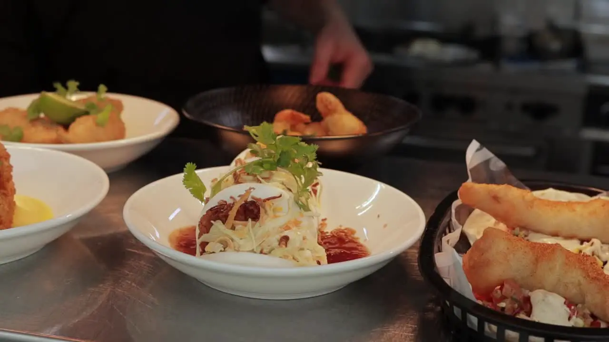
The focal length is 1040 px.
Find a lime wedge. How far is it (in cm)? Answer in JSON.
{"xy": [60, 108], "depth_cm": 99.1}
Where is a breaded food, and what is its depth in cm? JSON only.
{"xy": [94, 130], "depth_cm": 96.8}
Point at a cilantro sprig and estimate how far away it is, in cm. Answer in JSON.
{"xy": [269, 161], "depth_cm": 80.2}
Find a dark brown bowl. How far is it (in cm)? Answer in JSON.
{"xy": [303, 99], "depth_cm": 108.3}
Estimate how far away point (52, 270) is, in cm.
80.4
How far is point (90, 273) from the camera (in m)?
0.803
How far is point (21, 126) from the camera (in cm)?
98.6
